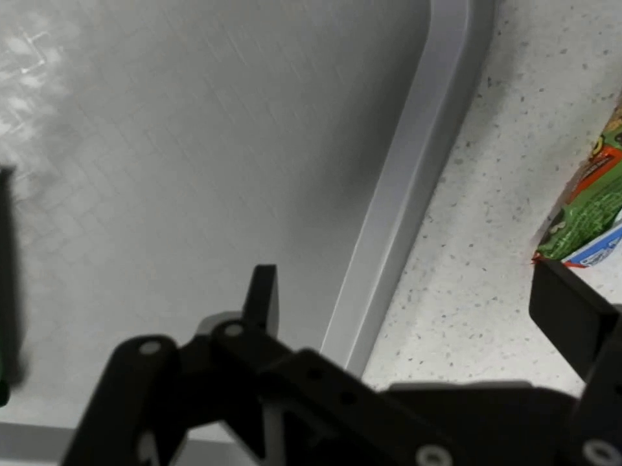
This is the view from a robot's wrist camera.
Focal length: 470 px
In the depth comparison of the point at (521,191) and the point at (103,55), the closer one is the point at (103,55).
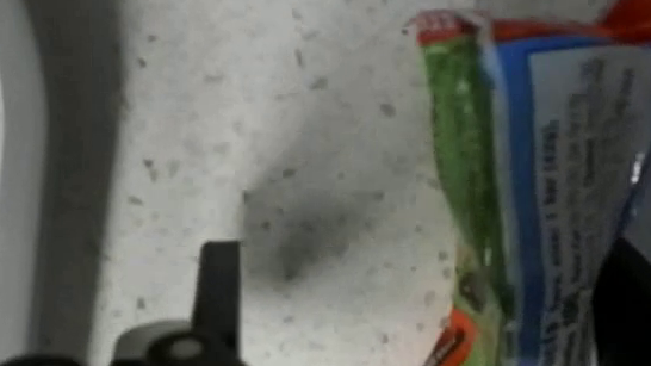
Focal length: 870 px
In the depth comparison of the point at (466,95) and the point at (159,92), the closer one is the point at (466,95).
